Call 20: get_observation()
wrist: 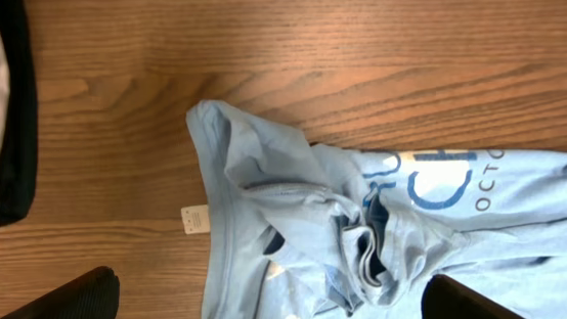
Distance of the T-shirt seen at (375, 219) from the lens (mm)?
292 millimeters
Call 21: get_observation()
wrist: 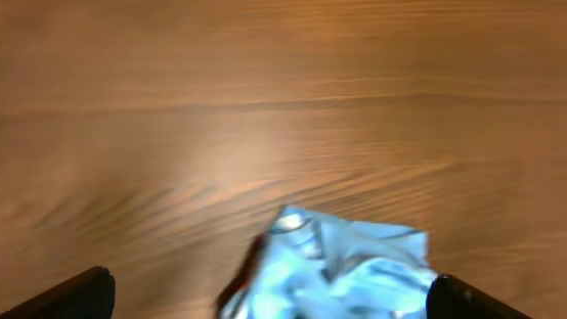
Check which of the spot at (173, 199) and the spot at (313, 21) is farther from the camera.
the spot at (313, 21)
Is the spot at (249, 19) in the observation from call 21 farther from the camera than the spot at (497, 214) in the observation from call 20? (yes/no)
yes
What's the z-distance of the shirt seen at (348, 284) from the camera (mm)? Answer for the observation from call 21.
351 millimeters
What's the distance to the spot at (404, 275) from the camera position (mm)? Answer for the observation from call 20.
273 millimeters
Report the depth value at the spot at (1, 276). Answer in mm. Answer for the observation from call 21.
295 millimeters
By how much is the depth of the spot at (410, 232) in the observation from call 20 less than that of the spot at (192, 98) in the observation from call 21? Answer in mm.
84 millimeters
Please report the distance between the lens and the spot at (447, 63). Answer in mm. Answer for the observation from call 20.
277 millimeters
